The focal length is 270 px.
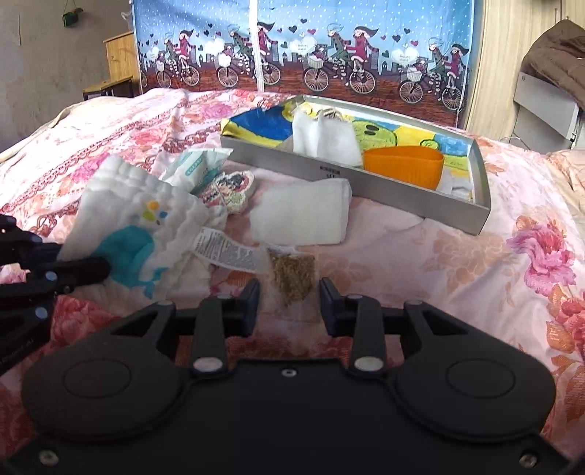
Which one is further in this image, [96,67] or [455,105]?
[96,67]

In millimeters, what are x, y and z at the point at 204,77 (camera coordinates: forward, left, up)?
(1034, 377, 664)

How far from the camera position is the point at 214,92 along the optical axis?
64.4 centimetres

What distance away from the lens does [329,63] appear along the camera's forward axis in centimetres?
86.3

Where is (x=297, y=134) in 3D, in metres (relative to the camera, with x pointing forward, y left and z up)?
(0.330, -0.010, 0.118)

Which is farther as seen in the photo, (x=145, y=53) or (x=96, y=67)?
(x=96, y=67)

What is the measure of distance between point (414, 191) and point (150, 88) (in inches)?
56.97

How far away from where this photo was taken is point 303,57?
873 millimetres

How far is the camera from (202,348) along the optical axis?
0.062 m

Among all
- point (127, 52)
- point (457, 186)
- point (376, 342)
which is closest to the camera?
point (376, 342)

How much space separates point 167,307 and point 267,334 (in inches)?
3.95

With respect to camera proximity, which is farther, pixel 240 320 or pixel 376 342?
pixel 240 320

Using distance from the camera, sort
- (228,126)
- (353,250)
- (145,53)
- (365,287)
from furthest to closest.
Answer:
(145,53), (228,126), (353,250), (365,287)

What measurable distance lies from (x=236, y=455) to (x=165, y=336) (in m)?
0.046

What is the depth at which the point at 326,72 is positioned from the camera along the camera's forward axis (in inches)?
35.08

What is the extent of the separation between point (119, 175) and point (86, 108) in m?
0.852

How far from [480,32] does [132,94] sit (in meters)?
1.830

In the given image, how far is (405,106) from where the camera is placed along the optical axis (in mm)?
900

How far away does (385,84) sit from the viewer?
0.865 metres

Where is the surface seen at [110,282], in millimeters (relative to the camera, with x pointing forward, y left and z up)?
(145, 115, -35)

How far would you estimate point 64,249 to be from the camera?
0.122 meters

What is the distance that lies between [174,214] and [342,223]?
0.138m

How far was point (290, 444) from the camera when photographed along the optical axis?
37mm
